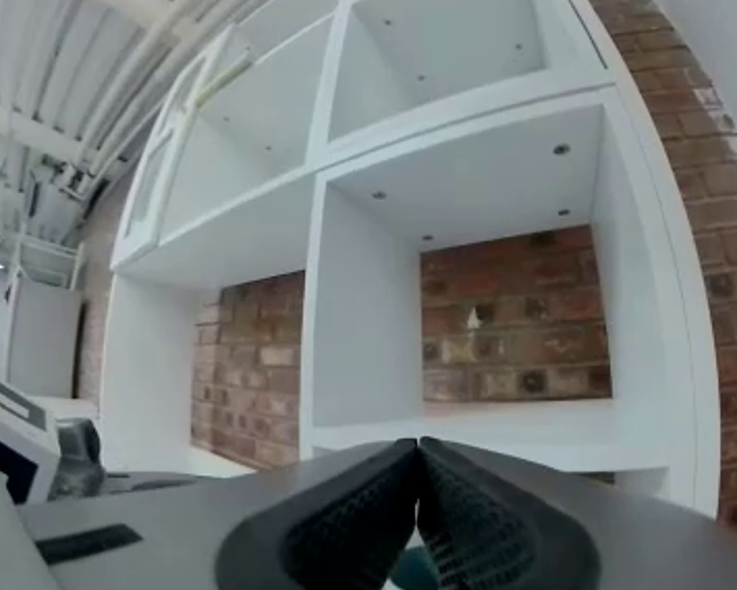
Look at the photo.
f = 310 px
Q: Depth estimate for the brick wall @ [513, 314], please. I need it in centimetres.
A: About 50.3 cm.
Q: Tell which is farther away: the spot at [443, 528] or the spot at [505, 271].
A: The spot at [505, 271] is further.
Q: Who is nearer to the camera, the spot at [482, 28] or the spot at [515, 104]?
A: Looks like the spot at [515, 104].
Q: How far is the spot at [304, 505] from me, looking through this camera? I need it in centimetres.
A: The spot at [304, 505] sits about 6.8 cm away.
